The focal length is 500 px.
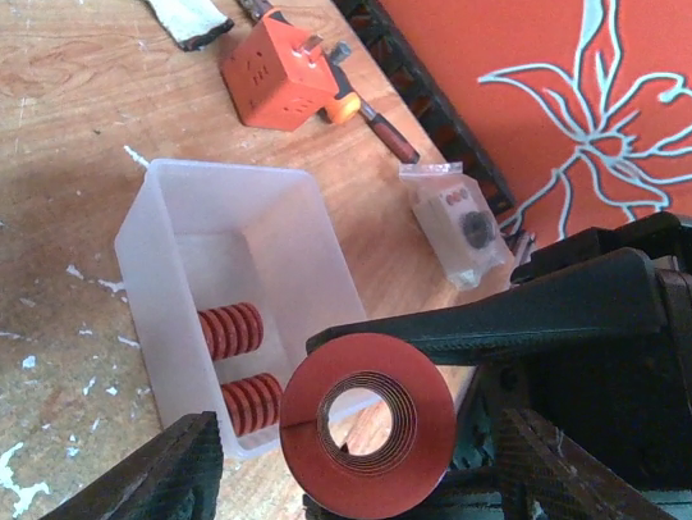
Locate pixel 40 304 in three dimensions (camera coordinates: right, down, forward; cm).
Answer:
(-15.0, 2.2, 24.5)

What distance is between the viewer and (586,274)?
0.11 m

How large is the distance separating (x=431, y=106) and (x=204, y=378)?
0.53m

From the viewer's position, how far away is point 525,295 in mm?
110

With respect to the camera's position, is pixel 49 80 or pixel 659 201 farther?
pixel 659 201

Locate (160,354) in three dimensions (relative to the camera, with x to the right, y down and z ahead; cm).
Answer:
(-9.2, 4.7, 24.9)

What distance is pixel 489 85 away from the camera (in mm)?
649

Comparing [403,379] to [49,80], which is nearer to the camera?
[403,379]

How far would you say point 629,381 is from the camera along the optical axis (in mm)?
119

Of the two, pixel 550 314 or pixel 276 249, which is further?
pixel 276 249

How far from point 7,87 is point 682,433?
0.34m

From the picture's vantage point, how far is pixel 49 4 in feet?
1.05

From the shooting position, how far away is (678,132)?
0.57 meters

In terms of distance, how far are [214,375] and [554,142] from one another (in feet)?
1.89

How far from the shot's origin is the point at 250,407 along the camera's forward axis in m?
0.27

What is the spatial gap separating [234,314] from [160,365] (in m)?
0.05

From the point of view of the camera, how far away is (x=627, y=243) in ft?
0.45
